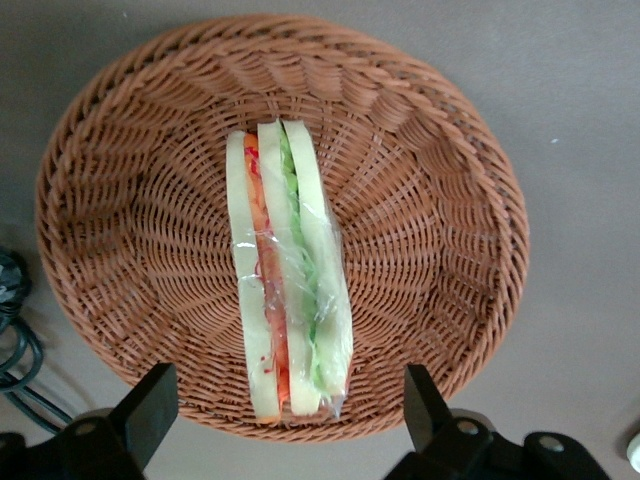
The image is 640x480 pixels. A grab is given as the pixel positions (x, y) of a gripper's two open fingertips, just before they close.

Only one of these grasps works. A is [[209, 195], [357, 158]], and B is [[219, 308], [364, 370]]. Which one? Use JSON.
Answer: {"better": "B", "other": "slips"}

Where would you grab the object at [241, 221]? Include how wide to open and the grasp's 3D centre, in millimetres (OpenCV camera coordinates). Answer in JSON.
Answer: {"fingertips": [[220, 338], [387, 330]], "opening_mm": 84, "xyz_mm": [-10, 44, 193]}

